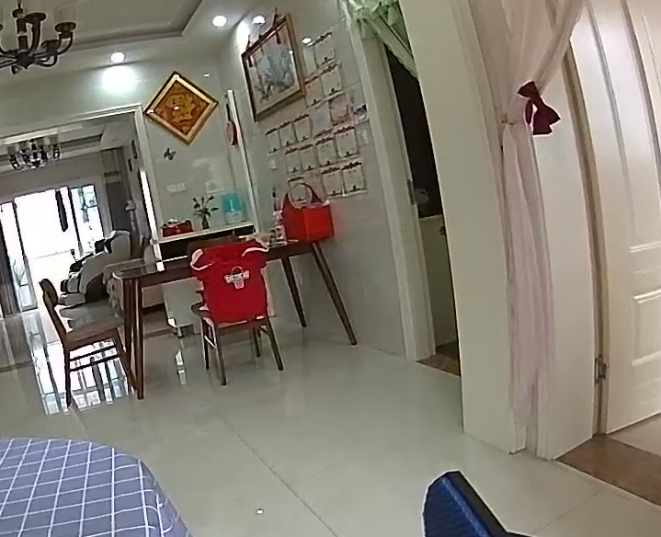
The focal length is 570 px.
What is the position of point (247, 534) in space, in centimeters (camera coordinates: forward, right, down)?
(155.0, -22.3, 79.2)

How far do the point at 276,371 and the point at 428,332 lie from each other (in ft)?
2.91

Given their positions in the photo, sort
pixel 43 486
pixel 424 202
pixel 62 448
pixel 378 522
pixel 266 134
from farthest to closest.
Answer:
1. pixel 266 134
2. pixel 424 202
3. pixel 378 522
4. pixel 62 448
5. pixel 43 486

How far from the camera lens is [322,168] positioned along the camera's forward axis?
3.53 metres

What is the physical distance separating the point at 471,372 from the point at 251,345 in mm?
2115

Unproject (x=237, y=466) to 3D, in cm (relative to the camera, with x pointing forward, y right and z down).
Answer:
(203.4, -33.6, 74.7)

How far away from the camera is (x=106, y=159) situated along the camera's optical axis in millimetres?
4858

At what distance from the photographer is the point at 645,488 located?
144.8 cm

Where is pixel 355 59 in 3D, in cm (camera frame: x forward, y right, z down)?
(292.0, 17.0, -112.0)

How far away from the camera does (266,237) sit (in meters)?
3.84

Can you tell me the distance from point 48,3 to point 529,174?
314.4 cm

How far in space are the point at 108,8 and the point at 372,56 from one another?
2001mm

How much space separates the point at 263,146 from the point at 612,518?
3.57 metres

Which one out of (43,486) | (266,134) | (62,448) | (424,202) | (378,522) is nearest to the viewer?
(43,486)

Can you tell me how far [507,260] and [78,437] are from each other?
6.920ft

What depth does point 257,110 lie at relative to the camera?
13.754ft

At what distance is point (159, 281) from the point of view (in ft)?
10.41

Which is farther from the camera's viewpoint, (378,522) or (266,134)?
(266,134)

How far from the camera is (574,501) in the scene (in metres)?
1.48

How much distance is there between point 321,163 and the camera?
138.71 inches

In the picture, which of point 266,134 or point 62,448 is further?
point 266,134

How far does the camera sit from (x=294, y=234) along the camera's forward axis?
3.59 meters
